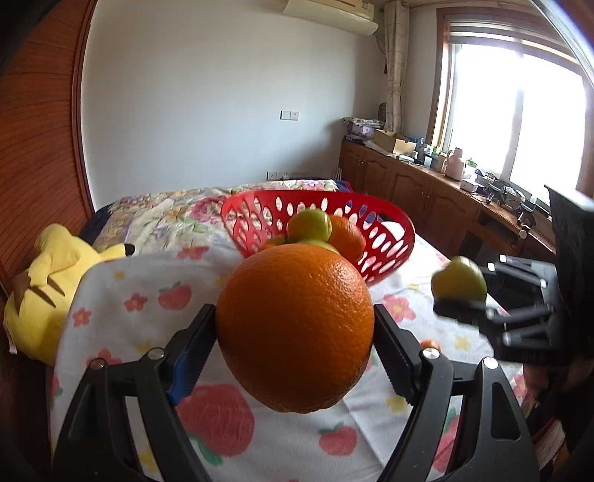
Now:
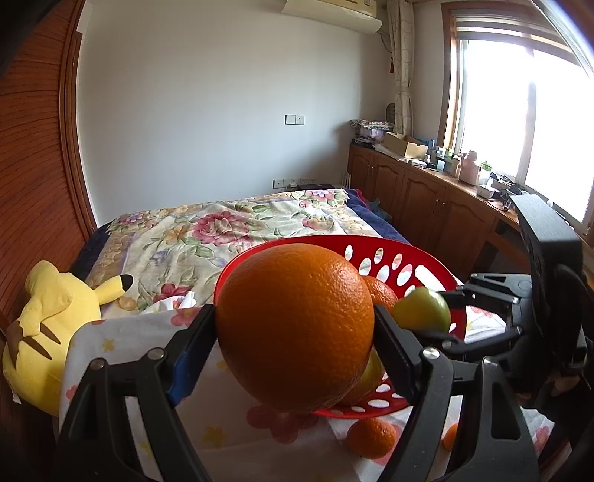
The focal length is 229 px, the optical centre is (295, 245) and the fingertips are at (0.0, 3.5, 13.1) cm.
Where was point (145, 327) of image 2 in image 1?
[154, 260]
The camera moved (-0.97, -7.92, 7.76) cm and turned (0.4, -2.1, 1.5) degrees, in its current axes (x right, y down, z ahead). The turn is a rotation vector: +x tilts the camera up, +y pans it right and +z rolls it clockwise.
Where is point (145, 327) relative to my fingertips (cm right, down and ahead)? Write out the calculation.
Match in image 1: (154, 260)
Lens distortion: too large to triangulate
Depth ≈ 24.8 cm
Right of the camera ≈ -20.4 cm
Down from the camera ≈ 11.1 cm
Offset = (right, down, depth) − fingertips = (-20.4, 11.1, 24.8) − (0.0, 3.5, 13.1) = (-20.4, 7.6, 11.7) cm
Is that point where the fingertips would close? no
